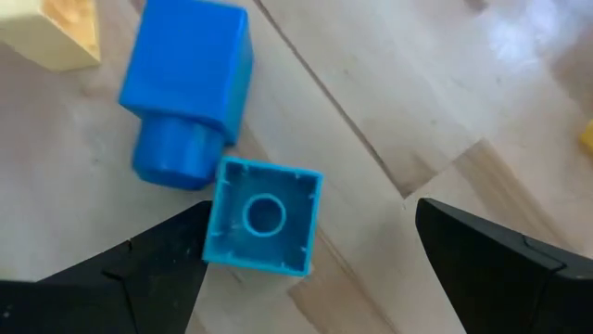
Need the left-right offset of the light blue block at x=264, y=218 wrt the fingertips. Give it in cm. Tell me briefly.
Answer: 2.0 cm to the left, roughly.
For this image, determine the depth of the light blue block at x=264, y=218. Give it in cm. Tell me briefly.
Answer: I'd say 9.6 cm.
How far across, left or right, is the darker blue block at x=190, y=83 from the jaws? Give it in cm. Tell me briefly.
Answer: Looks like 4.2 cm to the left.
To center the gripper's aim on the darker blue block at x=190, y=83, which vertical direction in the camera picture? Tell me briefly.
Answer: Up from the camera's view.
